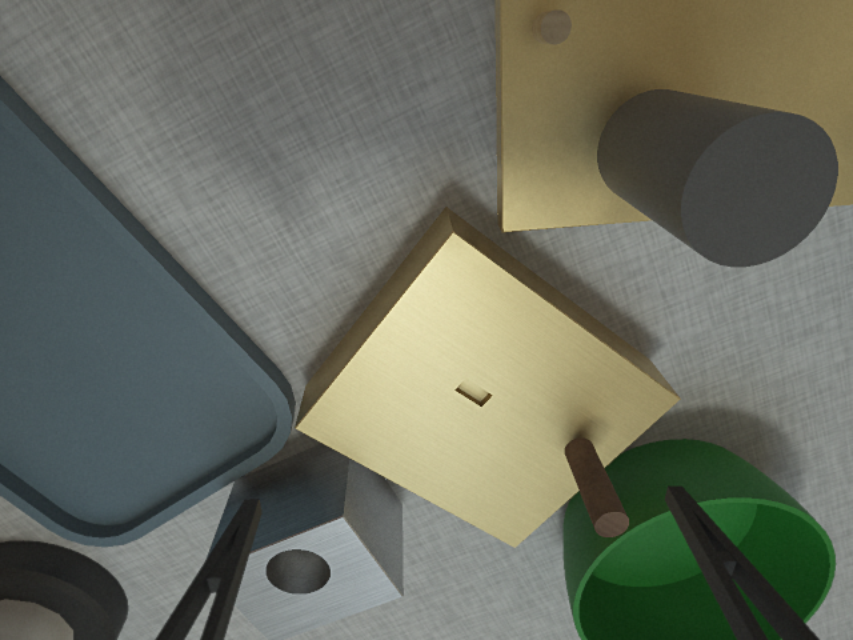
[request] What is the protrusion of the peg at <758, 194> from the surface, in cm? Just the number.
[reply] 6.9
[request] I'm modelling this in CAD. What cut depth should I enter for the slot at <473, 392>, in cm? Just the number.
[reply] 0.4
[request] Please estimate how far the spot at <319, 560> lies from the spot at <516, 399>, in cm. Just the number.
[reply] 11.7
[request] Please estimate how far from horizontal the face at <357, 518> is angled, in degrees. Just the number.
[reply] 90
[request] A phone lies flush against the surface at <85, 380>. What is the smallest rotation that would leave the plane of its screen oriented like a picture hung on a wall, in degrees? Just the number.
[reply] 90
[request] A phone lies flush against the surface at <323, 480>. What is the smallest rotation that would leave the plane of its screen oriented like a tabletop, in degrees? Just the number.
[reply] 90
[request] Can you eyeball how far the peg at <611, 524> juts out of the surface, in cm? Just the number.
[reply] 4.2
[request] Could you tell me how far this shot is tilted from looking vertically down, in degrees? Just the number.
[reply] 27
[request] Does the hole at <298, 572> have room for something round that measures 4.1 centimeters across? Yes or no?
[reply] No.
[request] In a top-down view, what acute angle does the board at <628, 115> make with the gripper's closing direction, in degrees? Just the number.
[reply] 3
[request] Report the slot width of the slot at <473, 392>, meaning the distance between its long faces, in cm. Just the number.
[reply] 0.7
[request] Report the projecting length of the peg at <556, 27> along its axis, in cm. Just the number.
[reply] 1.3
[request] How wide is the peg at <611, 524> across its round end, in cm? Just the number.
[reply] 1.3
